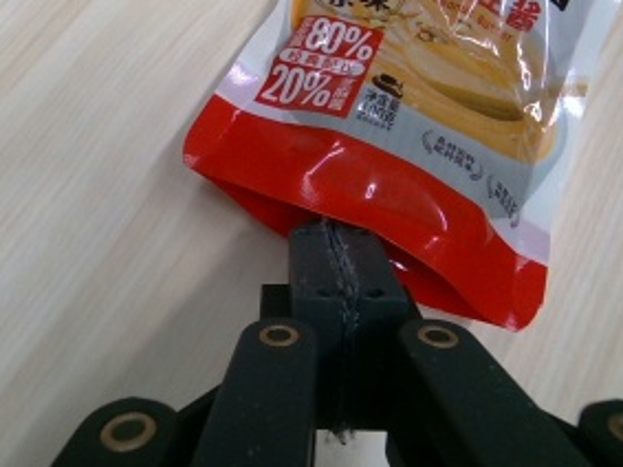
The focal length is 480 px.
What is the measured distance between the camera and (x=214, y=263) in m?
0.117

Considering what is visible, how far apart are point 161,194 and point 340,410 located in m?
0.069

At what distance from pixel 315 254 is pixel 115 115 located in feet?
0.227

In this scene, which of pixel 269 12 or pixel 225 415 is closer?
pixel 225 415

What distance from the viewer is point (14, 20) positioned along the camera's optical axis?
0.392 feet

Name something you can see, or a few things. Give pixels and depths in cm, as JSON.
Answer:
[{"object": "pouch", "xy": [370, 201], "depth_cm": 9.4}]

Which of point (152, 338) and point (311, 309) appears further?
point (152, 338)

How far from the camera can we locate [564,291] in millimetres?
133

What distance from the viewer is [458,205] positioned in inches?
4.20

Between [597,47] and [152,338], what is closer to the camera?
[152,338]

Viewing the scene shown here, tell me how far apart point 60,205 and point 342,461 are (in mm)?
87

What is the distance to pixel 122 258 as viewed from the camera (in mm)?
113

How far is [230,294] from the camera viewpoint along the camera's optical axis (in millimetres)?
117

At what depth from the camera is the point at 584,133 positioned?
146 millimetres

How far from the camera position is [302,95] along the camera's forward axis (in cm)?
11.7

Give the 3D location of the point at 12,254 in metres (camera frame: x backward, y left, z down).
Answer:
(-0.109, 0.071, 0.005)

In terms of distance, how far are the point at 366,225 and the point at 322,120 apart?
34 millimetres

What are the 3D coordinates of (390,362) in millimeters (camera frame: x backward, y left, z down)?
(-76, -12, 20)
